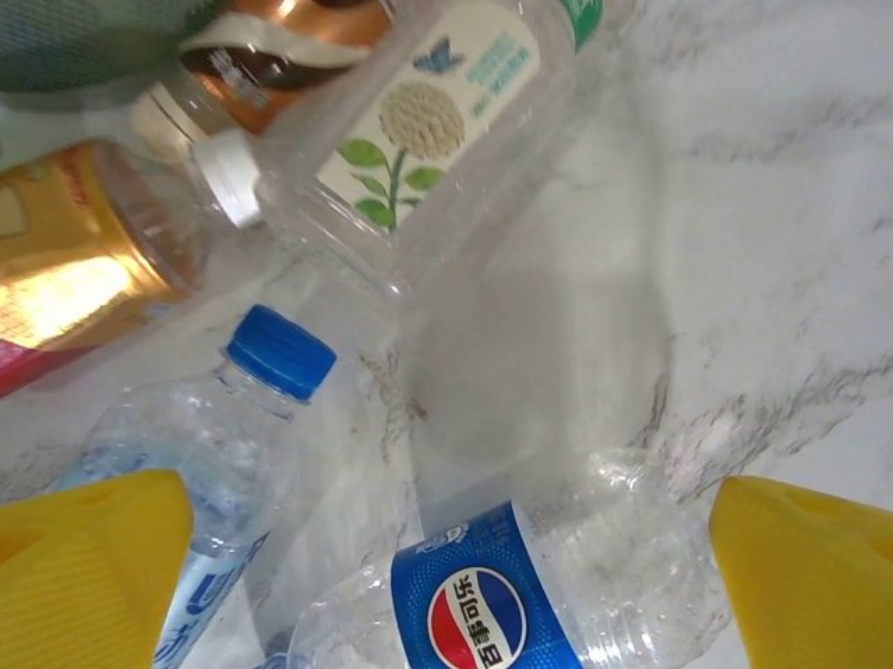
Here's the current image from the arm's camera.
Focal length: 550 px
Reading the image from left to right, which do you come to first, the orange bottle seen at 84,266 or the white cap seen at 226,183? the orange bottle
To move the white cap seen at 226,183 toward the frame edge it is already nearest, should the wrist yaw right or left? right
